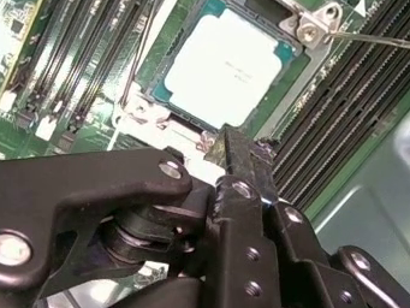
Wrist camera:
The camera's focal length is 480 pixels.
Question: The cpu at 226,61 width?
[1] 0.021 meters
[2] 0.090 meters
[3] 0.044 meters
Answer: [3]

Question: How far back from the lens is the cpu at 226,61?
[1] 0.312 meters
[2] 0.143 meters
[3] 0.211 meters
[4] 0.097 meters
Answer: [3]

